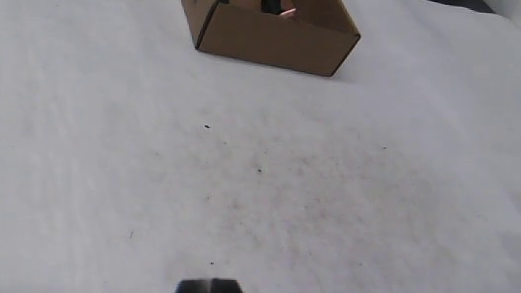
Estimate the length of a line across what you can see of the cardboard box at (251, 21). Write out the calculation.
Real size ~ 15.9 cm
Edge pixels: (188, 21), (352, 21)
Size in the image = 352 - 188 = 164 px
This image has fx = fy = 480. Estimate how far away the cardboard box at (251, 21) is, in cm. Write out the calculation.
Depth = focal length * real size / size in the image = 480 * 15.9 / 164 = 46.5 cm
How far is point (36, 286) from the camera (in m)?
0.246
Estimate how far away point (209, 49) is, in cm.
43.2
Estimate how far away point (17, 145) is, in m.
0.295
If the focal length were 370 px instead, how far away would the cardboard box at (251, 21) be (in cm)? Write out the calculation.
Depth = focal length * real size / size in the image = 370 * 15.9 / 164 = 35.9 cm
